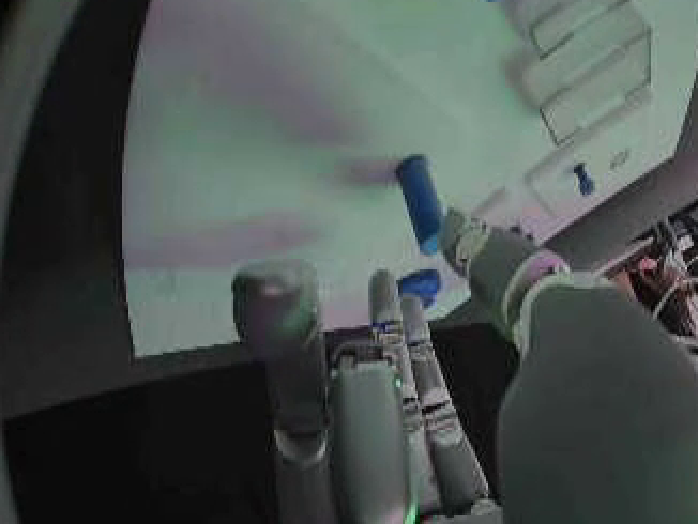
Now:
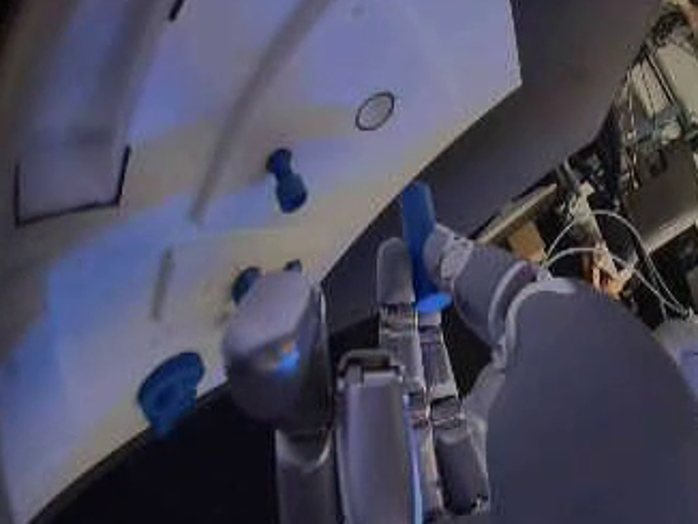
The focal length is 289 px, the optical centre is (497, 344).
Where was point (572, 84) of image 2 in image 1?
[697, 154]
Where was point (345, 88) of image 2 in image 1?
[615, 139]
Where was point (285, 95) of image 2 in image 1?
[600, 133]
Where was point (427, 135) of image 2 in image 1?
[621, 176]
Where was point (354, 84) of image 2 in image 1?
[618, 139]
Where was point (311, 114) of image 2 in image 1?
[599, 146]
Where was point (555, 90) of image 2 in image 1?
[687, 158]
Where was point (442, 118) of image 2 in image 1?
[632, 167]
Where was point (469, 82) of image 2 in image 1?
[653, 149]
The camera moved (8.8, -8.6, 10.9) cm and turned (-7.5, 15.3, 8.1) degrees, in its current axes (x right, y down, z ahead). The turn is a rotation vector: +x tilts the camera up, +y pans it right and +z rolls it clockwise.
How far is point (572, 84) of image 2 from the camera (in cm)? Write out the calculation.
In image 1: (697, 154)
Lens distortion: too large to triangulate
Depth by eye: about 25.5 cm
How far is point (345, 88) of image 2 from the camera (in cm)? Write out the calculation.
In image 1: (615, 139)
Lens distortion: too large to triangulate
Depth by eye: about 9.7 cm
